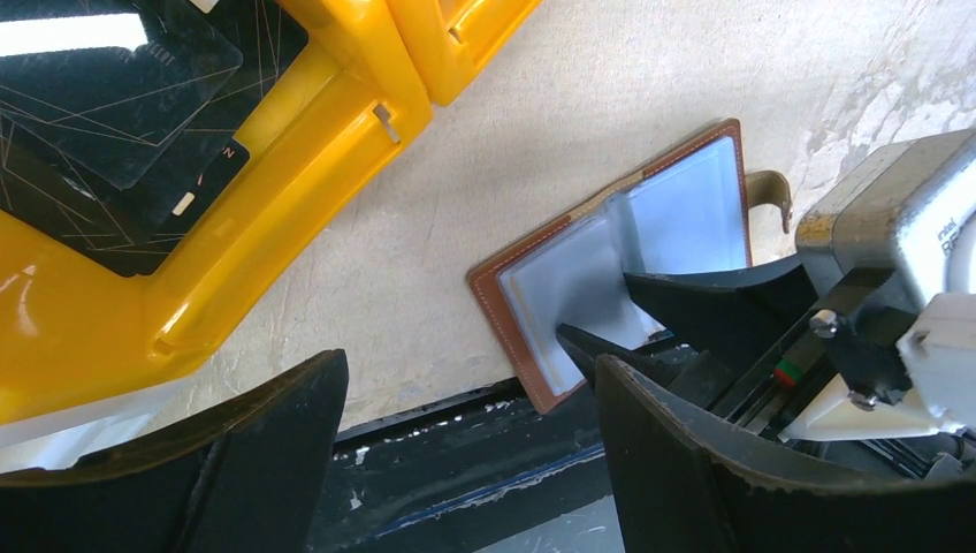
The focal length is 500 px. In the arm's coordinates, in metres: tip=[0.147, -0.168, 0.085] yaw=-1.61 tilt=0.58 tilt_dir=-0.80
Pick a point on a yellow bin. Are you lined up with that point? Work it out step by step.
Yellow bin: pixel (106, 334)
Spot straight below the gripper: (400, 265)
Error right in the image ≈ -0.095 m
Error up in the image ≈ 0.012 m (as if seen from straight overhead; perspective puts the point's pixel below the landing spot)
Image right, in the arm's axes = (cos(yaw), sin(yaw)) = (cos(-1.61), sin(-1.61)) = (-0.039, -0.999)
Image up, in the arm's axes = (-sin(yaw), cos(yaw)) = (0.999, -0.039)
Move = error right × image right + error up × image up = -0.095 × (-0.039, -0.999) + 0.012 × (0.999, -0.039) = (0.016, 0.094) m
Target = tip + move = (0.147, -0.168) + (0.016, 0.094) = (0.163, -0.074) m
Distance to move = √(0.016² + 0.094²) = 0.095 m
Lined up (within 0.02 m)? 0.095 ≥ 0.02, so no
